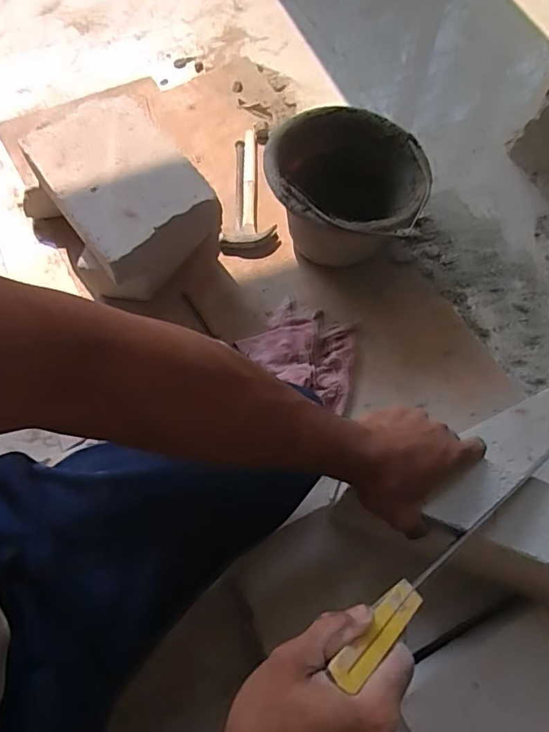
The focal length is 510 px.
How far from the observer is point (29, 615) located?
1.317 feet

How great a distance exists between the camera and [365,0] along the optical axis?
1.14 metres

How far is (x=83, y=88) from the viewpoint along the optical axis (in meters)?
1.09

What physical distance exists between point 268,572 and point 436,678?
21.9 centimetres

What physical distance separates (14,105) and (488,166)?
0.98 meters

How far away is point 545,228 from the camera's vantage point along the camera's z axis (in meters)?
0.94

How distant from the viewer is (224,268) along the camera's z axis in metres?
0.90

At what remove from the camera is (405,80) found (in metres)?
1.23

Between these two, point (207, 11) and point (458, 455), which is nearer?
point (458, 455)

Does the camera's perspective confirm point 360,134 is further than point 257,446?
Yes

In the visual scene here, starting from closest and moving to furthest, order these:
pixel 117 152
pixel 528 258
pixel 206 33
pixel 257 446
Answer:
pixel 257 446 < pixel 117 152 < pixel 528 258 < pixel 206 33

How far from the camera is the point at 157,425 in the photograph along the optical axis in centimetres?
32.0

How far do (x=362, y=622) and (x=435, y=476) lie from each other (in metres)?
0.17

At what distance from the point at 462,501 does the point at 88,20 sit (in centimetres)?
127.4

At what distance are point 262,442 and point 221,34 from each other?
1.11 m

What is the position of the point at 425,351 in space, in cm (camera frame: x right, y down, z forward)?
(24.9, -2.4, 82.8)

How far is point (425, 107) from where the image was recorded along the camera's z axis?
1287mm

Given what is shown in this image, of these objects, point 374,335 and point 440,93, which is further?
point 440,93

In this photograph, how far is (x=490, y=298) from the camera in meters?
0.87

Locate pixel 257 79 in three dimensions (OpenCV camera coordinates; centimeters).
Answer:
(-3.3, -59.3, 107.2)

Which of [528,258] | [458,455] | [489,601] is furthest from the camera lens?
[528,258]

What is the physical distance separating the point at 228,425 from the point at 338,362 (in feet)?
1.56

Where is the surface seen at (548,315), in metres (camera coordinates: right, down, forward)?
(0.469, -0.086, 0.856)
